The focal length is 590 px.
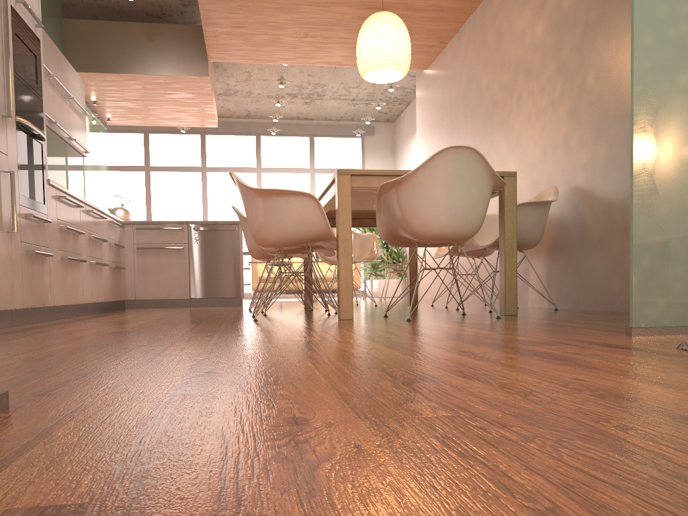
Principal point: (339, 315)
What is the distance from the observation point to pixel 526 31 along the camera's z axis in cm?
465

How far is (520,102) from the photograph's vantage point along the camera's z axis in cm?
478

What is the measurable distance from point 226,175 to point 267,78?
2550 mm

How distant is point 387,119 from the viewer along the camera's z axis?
37.5ft

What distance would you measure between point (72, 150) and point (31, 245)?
8.51ft

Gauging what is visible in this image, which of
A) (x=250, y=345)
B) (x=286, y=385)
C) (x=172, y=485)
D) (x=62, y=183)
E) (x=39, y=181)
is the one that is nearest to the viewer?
(x=172, y=485)

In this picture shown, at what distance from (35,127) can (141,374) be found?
2851mm

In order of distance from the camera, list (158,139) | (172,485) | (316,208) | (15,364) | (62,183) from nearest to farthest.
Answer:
(172,485) < (15,364) < (316,208) < (62,183) < (158,139)

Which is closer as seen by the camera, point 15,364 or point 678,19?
point 15,364

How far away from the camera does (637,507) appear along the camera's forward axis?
453 mm

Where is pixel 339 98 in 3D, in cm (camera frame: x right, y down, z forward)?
(0, -369, 1008)

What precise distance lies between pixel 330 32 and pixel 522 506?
6.39 m

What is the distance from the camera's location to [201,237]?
6.15m

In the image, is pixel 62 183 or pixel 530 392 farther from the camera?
pixel 62 183

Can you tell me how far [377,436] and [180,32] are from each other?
7.15m

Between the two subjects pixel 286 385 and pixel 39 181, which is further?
pixel 39 181

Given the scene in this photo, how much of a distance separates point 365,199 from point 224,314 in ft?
4.29

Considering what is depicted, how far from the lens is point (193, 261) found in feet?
20.2

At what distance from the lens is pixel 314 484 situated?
0.52 meters

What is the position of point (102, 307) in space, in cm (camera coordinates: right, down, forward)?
(-205, -7, 513)

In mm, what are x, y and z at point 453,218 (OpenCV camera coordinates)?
(577, -493, 3015)

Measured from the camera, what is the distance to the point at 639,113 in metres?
1.88

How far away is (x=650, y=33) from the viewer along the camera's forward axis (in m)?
1.88
